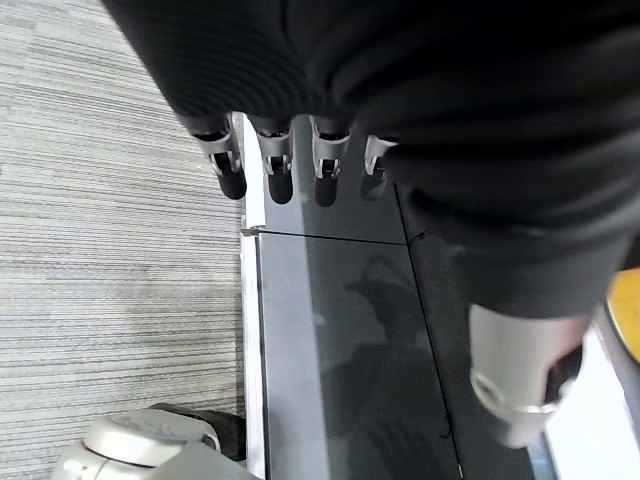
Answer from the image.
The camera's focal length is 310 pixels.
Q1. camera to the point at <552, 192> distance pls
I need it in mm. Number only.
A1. 51

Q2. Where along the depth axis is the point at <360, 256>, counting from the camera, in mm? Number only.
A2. 561

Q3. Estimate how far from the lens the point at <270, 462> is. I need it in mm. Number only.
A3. 404

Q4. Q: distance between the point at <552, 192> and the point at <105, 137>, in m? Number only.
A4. 0.828

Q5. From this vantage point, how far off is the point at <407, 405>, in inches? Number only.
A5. 19.2

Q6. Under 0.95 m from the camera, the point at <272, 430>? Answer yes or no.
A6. yes

